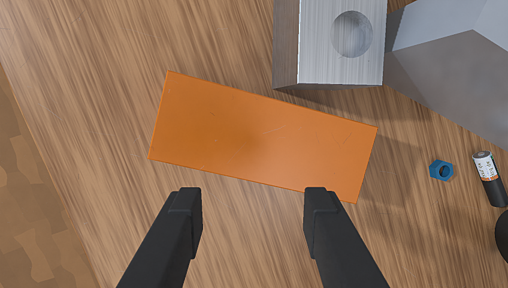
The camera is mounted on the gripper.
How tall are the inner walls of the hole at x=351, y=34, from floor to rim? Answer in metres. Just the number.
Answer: 0.012
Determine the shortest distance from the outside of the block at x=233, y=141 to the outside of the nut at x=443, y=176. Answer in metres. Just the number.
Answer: 0.091
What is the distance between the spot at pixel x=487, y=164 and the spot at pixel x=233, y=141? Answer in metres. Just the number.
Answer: 0.226
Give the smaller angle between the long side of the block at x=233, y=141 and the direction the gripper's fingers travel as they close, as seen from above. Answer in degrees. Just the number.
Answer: 15
